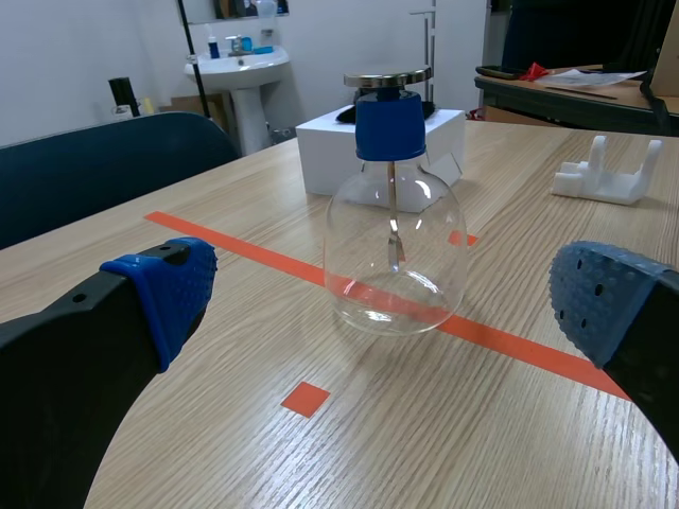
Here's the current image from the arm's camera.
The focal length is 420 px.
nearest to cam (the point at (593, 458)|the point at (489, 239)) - the point at (593, 458)
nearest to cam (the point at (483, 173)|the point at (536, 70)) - the point at (483, 173)
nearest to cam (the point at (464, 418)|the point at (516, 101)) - the point at (464, 418)
